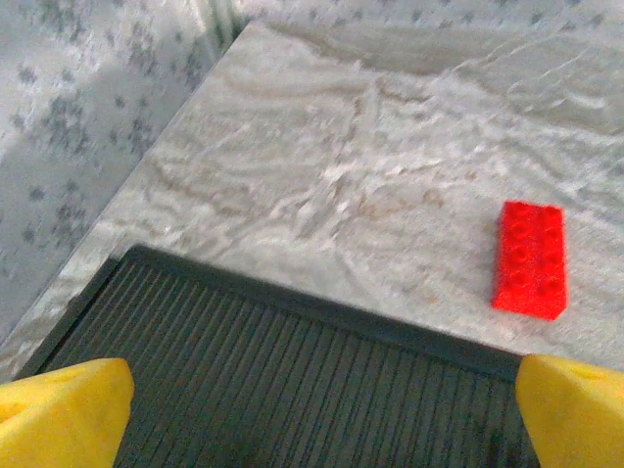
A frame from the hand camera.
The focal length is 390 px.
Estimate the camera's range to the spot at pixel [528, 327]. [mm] 201 mm.
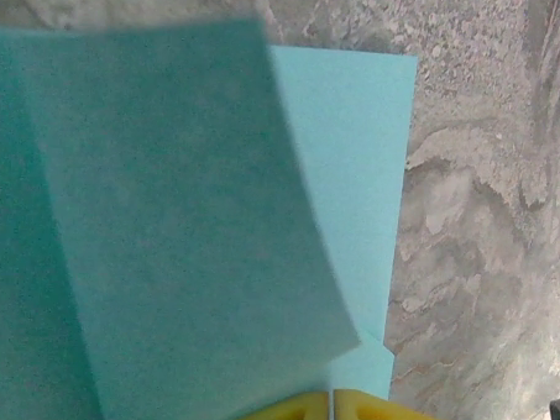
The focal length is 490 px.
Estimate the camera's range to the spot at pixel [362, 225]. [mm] 92 mm.
